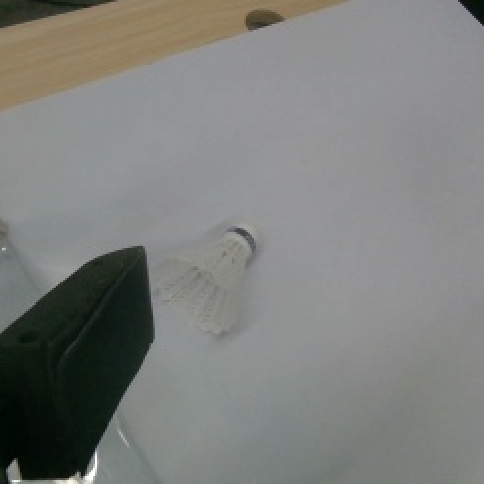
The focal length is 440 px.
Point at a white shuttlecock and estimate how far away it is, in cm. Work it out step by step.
Position in the image: (198, 277)
Edge pixels: (165, 261), (241, 282)
Apparent size = √((241 − 165)² + (282 − 261)²) = 79 px
Actual size ≈ 5.6 cm
Distance = focal length × actual size / apparent size = 440 × 5.6 / 79 = 31.2 cm
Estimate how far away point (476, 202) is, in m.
0.42
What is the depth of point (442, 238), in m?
0.39
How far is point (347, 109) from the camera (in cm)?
42.3
